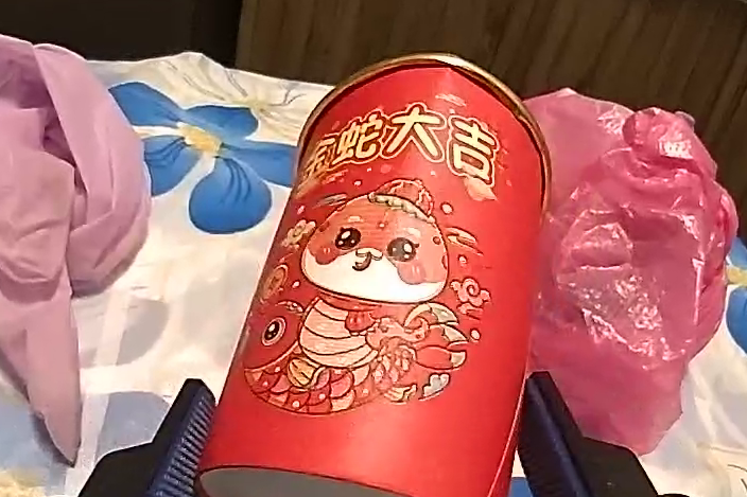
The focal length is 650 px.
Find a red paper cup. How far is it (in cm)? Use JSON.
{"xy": [372, 391], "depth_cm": 9.2}
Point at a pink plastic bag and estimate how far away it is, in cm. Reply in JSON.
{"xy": [638, 229], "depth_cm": 16.0}
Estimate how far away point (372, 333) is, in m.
0.097
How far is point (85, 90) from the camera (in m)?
0.168
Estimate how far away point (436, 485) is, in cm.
8.7
